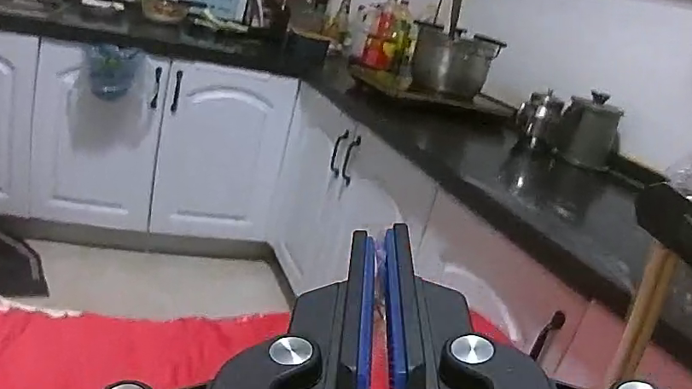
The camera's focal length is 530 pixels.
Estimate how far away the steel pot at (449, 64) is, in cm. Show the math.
Actual size: about 21.1 cm
Edge pixels: (414, 53), (488, 72)
Size in pixels = sqrt((488 - 414)^2 + (72 - 53)^2) = 76 px
Distance from the camera = focal length * actual size / size in pixels = 530 * 21.1 / 76 = 147.1 cm
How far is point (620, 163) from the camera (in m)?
1.190
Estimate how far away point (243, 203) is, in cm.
170.7
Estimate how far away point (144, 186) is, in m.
1.552
